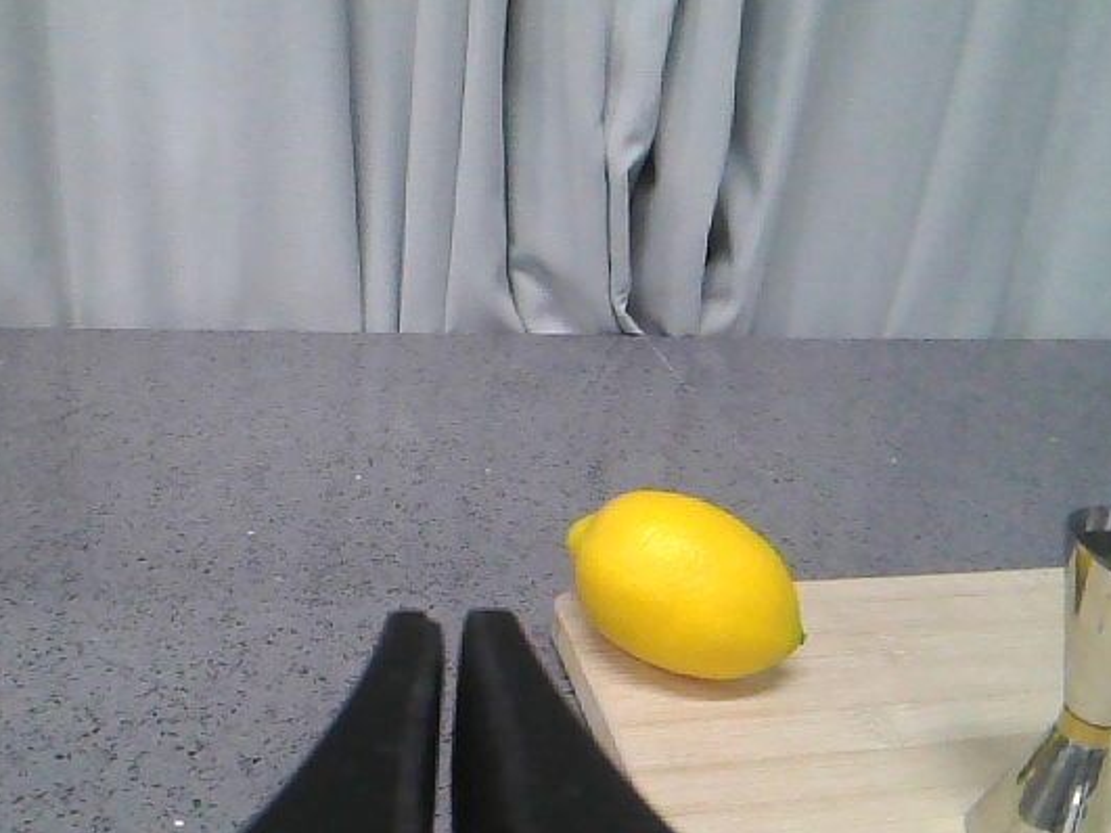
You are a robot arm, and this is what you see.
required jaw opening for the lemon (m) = 0.081
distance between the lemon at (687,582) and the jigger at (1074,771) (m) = 0.126
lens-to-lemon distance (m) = 0.368
